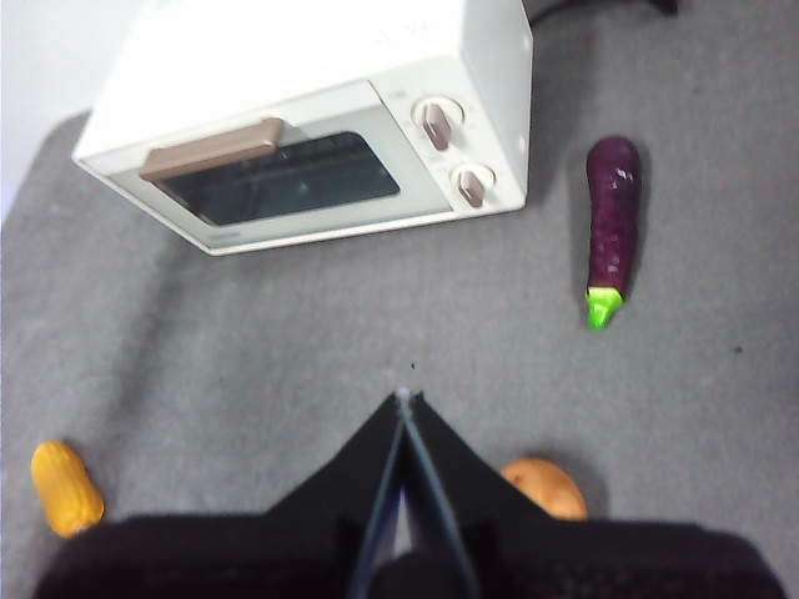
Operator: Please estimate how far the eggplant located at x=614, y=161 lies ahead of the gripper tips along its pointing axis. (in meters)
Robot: 0.349 meters
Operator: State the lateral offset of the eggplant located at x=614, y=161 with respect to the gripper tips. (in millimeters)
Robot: right: 166 millimeters
